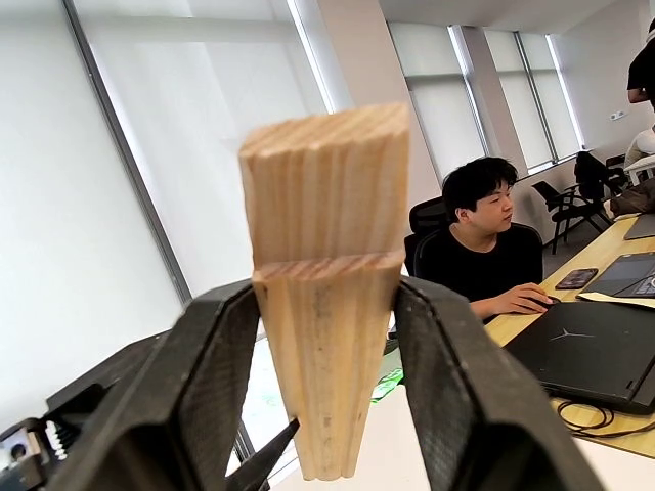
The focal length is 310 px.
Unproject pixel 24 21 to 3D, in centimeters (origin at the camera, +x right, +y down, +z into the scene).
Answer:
(-118.5, -94.8, 116.4)

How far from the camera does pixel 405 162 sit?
77 mm

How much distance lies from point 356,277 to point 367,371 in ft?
0.129

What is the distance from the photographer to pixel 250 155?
0.075 m

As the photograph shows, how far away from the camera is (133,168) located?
130.6 centimetres

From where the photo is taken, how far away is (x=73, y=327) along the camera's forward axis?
1.142 m

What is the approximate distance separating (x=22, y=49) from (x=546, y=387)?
1.957m

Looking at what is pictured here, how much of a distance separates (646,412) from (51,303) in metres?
1.591

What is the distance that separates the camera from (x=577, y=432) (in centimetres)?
43.1

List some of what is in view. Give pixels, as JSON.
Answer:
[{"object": "big windows", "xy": [134, 153]}]

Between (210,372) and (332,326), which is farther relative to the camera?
(332,326)

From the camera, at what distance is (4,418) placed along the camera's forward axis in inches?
39.94

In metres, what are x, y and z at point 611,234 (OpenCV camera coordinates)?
(1.136, -0.116, 1.238)

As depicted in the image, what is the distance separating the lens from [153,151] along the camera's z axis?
137.4cm

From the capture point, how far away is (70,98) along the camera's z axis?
1.224 metres

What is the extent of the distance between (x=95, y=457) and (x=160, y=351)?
20 millimetres

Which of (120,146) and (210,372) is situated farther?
(120,146)

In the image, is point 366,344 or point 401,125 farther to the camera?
point 366,344
